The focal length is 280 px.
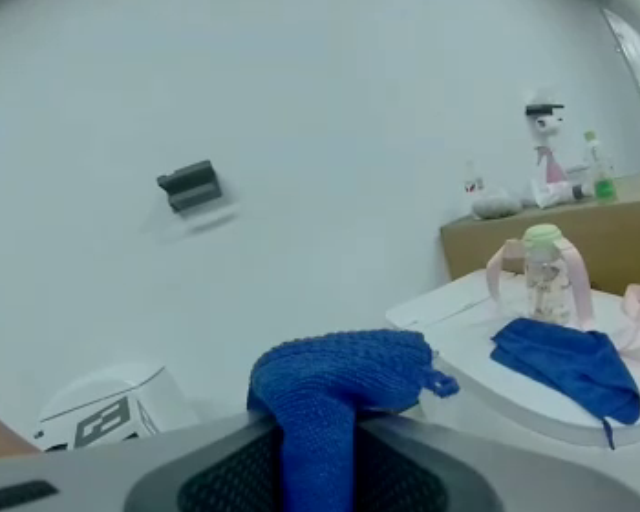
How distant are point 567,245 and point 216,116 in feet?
3.417

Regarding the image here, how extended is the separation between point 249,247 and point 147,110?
624 millimetres

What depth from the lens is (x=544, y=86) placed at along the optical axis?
1.264m

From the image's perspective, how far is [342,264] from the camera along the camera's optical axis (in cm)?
97.4

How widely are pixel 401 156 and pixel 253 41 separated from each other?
0.733m

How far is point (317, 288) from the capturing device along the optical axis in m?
0.953

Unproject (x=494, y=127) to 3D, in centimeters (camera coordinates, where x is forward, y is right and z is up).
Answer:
(114.9, 83.7, 63.6)

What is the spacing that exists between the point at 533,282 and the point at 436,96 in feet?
3.290

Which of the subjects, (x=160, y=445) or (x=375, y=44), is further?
(x=375, y=44)

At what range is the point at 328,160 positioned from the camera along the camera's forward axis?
3.182 ft

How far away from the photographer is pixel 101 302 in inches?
31.34

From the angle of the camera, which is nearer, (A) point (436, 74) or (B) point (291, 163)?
(B) point (291, 163)

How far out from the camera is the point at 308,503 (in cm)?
7.5

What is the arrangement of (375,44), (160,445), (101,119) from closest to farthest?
(160,445), (101,119), (375,44)

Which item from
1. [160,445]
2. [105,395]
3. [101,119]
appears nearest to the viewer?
[160,445]

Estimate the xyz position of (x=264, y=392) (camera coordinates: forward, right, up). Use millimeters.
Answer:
(90, -20, -48)

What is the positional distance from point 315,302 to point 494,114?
4.086 feet

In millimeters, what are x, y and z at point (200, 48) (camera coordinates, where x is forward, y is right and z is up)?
(876, -450, 792)

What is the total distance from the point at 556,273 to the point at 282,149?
0.866 m

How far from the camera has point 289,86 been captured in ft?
3.102

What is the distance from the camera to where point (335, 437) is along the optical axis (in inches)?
3.22

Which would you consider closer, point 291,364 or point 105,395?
point 291,364

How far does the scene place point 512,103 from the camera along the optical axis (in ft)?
3.900
